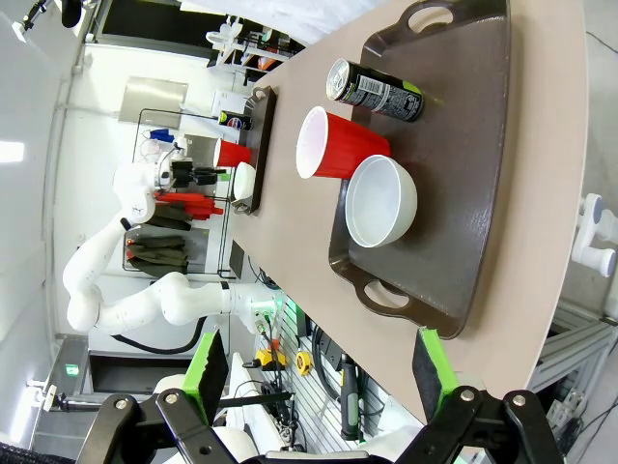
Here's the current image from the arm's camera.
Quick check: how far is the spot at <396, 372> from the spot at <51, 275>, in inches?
About 195.7 in
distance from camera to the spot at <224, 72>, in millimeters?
About 4358 mm
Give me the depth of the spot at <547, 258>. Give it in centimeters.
About 26.1 cm
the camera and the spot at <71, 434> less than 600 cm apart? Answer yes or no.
Yes
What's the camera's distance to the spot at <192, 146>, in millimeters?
About 4342 mm
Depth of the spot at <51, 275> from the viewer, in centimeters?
About 379.3 cm
